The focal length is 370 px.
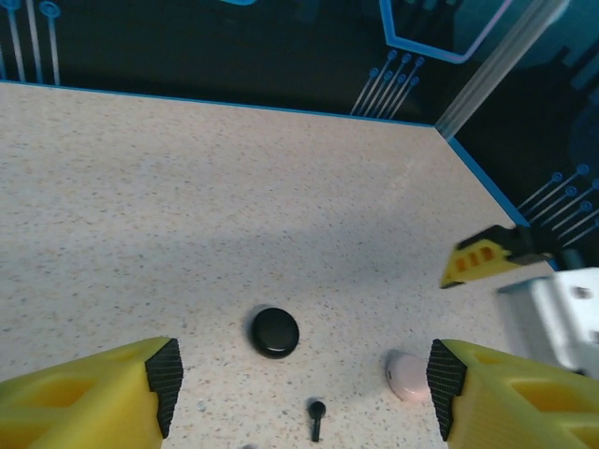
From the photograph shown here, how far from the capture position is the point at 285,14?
1.731ft

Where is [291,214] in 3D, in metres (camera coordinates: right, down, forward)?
(-0.010, -0.012, 0.479)

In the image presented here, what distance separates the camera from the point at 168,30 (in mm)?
484

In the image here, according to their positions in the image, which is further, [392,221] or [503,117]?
[503,117]

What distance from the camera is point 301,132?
2.009 ft

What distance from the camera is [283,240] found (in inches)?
17.50

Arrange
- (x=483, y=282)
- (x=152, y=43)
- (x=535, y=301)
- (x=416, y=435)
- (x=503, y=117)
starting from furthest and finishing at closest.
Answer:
(x=503, y=117) > (x=483, y=282) > (x=152, y=43) > (x=416, y=435) > (x=535, y=301)

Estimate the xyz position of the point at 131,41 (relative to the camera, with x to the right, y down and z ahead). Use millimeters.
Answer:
(-222, -241, 477)

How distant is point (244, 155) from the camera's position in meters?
0.52

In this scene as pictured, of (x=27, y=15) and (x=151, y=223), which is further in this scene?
(x=27, y=15)

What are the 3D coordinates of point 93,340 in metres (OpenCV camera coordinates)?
(-0.169, 0.096, 0.297)

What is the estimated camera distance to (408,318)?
0.44 meters

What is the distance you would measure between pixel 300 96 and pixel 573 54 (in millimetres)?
502

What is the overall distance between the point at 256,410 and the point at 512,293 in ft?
0.76

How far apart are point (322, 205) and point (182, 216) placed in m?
0.20

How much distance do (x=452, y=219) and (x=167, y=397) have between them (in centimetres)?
61.6

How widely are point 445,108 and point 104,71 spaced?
2.309ft

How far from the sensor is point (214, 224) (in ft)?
1.38

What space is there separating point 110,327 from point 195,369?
0.262 ft

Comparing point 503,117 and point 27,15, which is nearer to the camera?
point 27,15

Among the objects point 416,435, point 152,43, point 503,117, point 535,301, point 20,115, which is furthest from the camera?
point 503,117

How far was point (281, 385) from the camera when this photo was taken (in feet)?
1.09

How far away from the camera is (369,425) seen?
0.34 metres
